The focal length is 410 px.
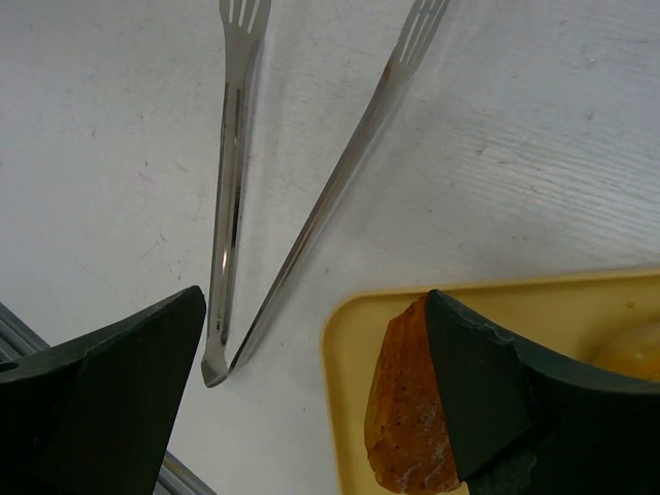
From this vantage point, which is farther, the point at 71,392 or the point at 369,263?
the point at 369,263

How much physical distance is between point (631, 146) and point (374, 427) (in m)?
0.174

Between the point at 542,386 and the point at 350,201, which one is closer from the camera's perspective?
the point at 542,386

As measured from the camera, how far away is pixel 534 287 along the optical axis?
0.187 meters

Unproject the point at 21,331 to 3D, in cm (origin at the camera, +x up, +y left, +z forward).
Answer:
(-7.7, 30.7, 39.6)

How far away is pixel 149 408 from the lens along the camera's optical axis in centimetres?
10.7

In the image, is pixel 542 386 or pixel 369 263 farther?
pixel 369 263

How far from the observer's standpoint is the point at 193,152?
280 mm

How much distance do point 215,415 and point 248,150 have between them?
7.38 inches

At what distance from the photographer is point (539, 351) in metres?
0.089

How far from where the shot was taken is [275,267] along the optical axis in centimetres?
25.7

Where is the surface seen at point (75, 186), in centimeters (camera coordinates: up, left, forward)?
(5.7, 21.7, 34.0)

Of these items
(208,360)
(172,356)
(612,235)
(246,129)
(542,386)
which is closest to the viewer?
(542,386)

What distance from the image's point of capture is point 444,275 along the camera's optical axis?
21.1 centimetres

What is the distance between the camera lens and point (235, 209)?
0.268 m

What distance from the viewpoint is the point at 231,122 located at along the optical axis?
10.41 inches

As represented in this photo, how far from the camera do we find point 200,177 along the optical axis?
0.916 ft

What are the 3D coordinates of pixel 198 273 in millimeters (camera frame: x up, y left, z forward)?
(-14, 93, 286)

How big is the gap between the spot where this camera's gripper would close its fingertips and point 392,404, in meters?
0.082

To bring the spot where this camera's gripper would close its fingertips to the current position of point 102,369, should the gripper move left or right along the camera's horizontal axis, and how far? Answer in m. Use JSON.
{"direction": "left", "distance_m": 0.042}

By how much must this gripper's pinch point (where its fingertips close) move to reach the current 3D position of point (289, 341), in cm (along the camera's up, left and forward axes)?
(-3.9, 2.0, 10.7)

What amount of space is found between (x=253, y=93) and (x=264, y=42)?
0.031 meters

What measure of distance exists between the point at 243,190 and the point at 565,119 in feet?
0.603

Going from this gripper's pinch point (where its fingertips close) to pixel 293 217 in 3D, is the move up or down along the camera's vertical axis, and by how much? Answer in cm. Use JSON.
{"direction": "up", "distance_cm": 3.9}

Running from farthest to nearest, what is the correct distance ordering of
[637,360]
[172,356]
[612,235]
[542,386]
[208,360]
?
[208,360], [612,235], [637,360], [172,356], [542,386]

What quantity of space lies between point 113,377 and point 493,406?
0.278 feet

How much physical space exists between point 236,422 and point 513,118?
25.4cm
